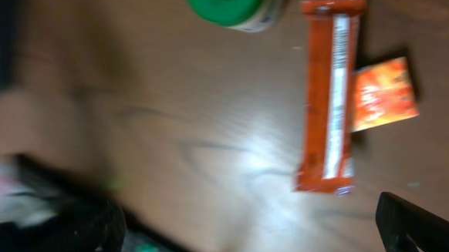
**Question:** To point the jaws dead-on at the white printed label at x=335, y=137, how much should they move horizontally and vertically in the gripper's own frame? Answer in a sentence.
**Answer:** You'd move 7.8 cm right and 2.7 cm down.

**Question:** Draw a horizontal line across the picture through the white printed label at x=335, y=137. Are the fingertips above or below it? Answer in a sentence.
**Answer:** The fingertips appear below the white printed label at x=335, y=137 in the picture.

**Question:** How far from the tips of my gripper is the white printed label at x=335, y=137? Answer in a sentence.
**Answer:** It measures 14.9 cm.

